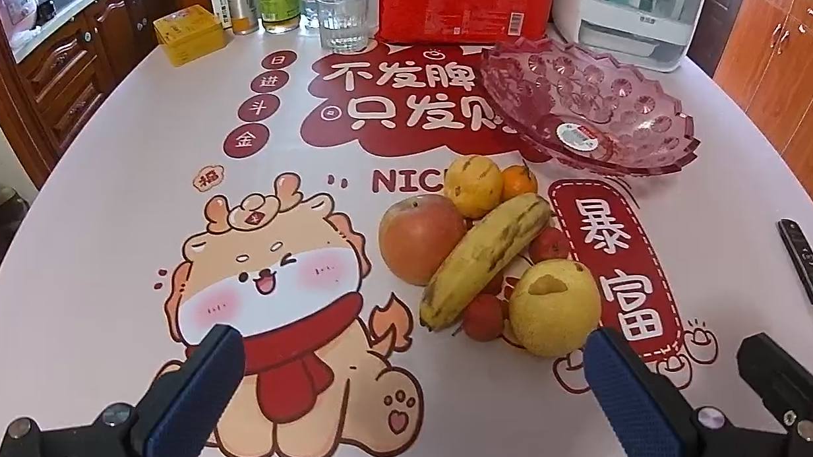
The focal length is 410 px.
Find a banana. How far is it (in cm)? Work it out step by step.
Pixel: (486, 258)
Endpoints: (461, 240), (497, 275)
Apparent size = √((497 − 461)² + (275 − 240)²) = 50 px
Actual size ≈ 3.6 cm
Distance from the camera = focal length × actual size / apparent size = 410 × 3.6 / 50 = 29.5 cm
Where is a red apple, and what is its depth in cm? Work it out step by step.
Pixel: (420, 237)
Endpoints: (390, 270), (445, 196)
Apparent size = √((445 − 390)² + (270 − 196)²) = 92 px
Actual size ≈ 7.0 cm
Distance from the camera = focal length × actual size / apparent size = 410 × 7.0 / 92 = 31.2 cm
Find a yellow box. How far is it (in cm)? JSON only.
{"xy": [190, 34], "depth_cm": 55.7}
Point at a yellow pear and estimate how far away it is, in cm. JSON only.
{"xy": [554, 309], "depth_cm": 25.3}
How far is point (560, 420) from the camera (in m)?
0.248
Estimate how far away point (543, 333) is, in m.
0.254
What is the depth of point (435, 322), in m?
0.273
